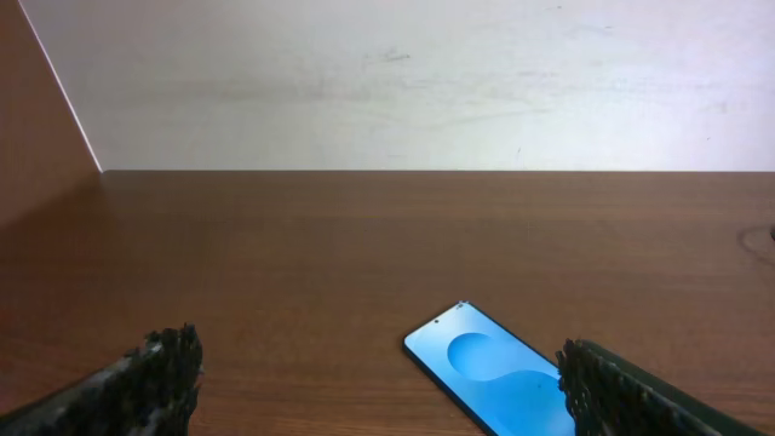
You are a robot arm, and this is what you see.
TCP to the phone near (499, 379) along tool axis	0.13 meters.
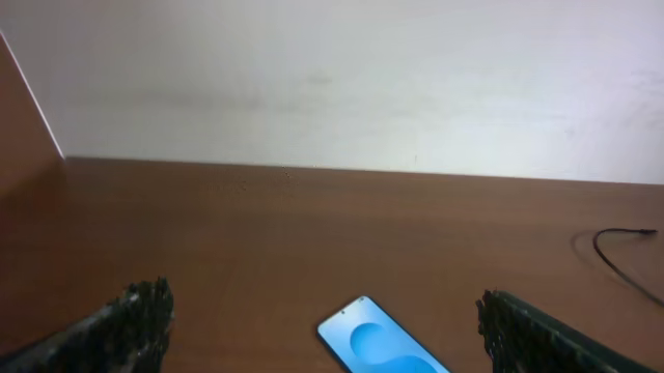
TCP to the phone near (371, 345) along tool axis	0.17 meters.
